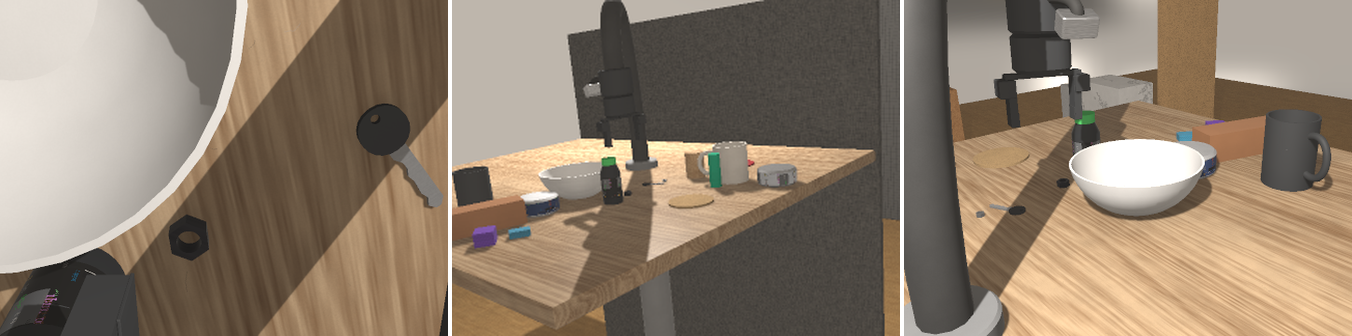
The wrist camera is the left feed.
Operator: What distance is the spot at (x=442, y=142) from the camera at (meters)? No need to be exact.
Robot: Depth: 0.23 m.
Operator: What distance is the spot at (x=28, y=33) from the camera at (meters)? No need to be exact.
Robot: Depth: 0.21 m.
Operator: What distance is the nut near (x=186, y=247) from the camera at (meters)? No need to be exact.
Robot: Depth: 0.24 m.
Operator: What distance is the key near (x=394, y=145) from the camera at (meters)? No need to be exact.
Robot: Depth: 0.23 m.
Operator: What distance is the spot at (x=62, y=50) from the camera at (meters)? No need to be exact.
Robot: Depth: 0.21 m.
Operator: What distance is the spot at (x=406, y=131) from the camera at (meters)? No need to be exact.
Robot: Depth: 0.23 m.
